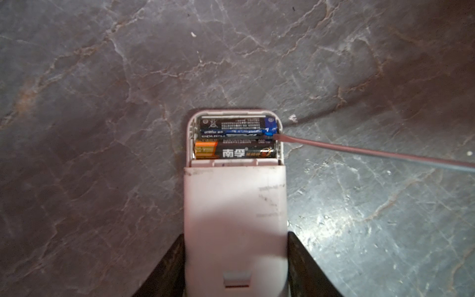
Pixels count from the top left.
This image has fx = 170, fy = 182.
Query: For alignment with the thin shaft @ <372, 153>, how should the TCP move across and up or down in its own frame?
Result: 8.6 cm right, 3.8 cm up.
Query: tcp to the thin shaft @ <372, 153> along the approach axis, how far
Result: Around 2.9 cm.
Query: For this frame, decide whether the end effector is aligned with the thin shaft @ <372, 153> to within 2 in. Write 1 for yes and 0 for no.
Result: 0
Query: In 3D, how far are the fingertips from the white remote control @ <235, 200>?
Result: Around 2.8 cm.
